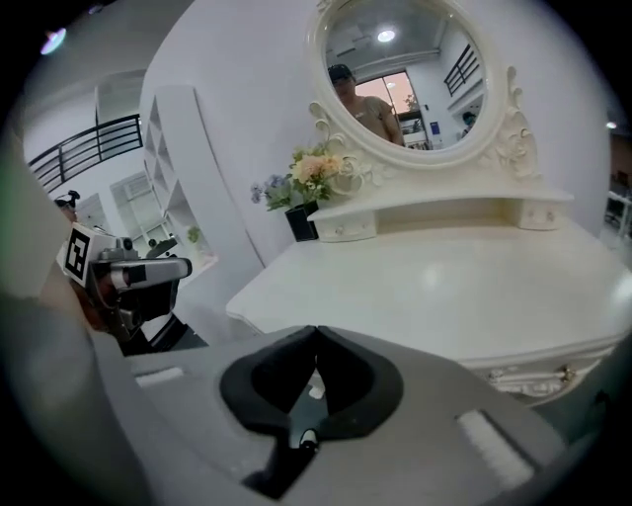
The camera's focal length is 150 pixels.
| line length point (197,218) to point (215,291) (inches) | 16.7 |
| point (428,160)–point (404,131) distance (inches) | 4.1 |
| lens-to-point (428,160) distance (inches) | 11.1 |
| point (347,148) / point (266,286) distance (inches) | 17.4 |
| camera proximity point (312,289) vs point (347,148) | point (312,289) |
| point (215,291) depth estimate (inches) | 29.6 |
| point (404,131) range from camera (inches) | 11.6 |
